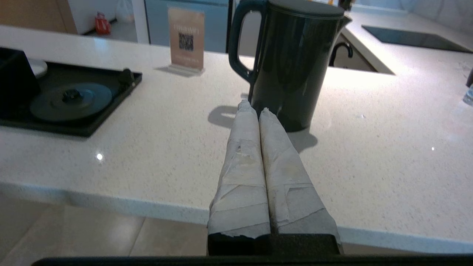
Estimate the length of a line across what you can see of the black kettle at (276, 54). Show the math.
True size ≈ 19.1 cm
Edge pixels: (229, 36), (325, 74)
Size in pixels = √((325 − 229)² + (74 − 36)²) = 103 px
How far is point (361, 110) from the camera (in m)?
0.581
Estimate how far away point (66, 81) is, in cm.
54.5
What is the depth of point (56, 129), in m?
0.408
